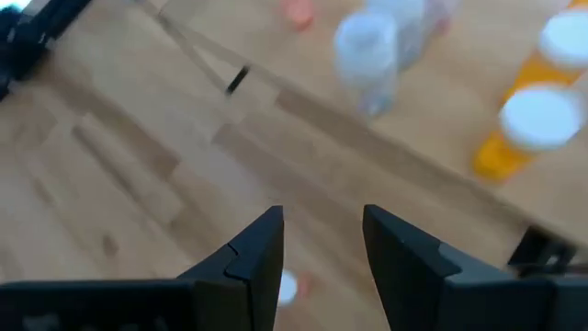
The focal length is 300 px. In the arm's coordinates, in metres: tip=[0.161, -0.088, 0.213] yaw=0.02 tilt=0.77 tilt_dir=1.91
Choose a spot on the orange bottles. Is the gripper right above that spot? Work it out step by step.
Orange bottles: pixel (524, 130)
Spot straight below the gripper: (372, 257)
Error right in the image: about 0.075 m
Error up in the image: about 0.032 m
Image right, in the arm's axes = (cos(yaw), sin(yaw)) = (cos(0.02), sin(0.02)) = (1.000, 0.020)
Image up, in the arm's axes = (-sin(yaw), cos(yaw)) = (-0.020, 1.000)
Move = error right * image right + error up * image up = 0.075 * (1.000, 0.020) + 0.032 * (-0.020, 1.000) = (0.074, 0.034) m
New position = tip + move = (0.161, -0.088) + (0.074, 0.034) = (0.235, -0.054) m
Length of the move = sqrt(0.074^2 + 0.034^2) = 0.081 m
Lined up (within 0.02 m)? 0.081 >= 0.02, so no
